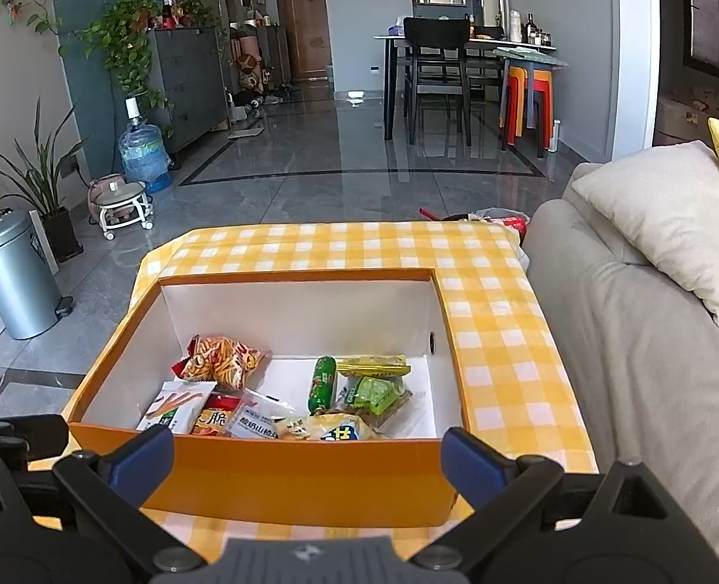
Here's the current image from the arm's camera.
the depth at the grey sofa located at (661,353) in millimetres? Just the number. 519
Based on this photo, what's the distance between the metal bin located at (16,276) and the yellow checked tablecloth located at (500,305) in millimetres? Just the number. 1381
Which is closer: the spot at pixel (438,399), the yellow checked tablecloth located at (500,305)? spot at pixel (438,399)
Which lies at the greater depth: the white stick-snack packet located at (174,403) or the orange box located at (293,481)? white stick-snack packet
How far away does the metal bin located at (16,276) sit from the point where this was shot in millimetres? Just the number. 1112
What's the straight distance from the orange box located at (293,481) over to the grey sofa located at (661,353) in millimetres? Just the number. 530
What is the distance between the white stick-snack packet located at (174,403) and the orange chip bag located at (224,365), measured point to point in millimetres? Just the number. 66
